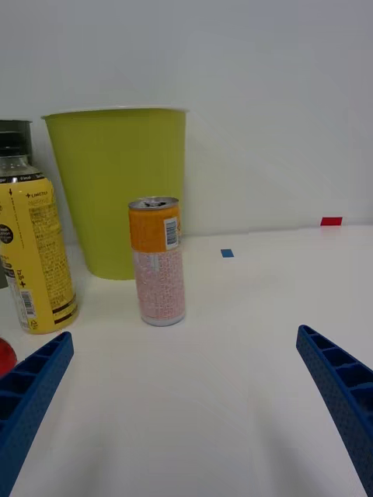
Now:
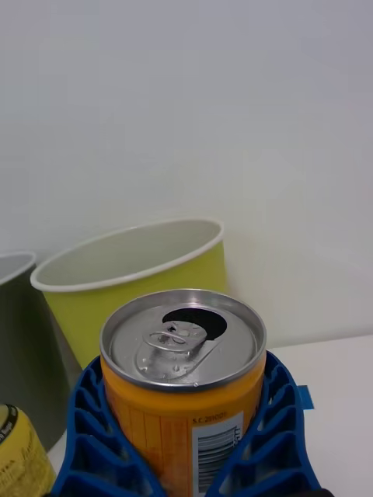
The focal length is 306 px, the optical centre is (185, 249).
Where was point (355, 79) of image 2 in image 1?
[286, 31]
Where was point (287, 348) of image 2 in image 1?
[219, 235]
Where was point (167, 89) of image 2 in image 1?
[155, 6]
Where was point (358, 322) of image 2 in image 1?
[270, 221]
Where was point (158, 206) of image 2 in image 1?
[134, 103]
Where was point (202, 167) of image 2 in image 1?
[173, 76]
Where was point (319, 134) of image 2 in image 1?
[259, 67]
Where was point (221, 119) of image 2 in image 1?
[192, 40]
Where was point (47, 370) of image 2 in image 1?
hidden
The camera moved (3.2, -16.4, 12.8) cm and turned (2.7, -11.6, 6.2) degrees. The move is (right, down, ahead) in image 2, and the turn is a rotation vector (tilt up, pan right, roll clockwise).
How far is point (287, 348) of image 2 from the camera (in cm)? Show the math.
Same point in image 1: (219, 235)
Lens distortion: small
With the camera's turn undone = (219, 235) rotated by (-2.7, 11.6, -6.2) degrees = (283, 242)
Parallax in y = 242 - 348 = -106 px
Pixels from centre = 242 - 249 = -7 px
Depth = (focal length * move down - pixels from centre * move ahead) / parallax = (306 * (-16.4) - (-7) * 12.8) / (-106) = (-5018.4 - (-89.6)) / (-106) = -4928.8 / (-106) = 46.5 cm
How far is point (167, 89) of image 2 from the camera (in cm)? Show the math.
Same point in image 1: (155, 6)
Lens distortion: too large to triangulate
Depth: about 36.5 cm
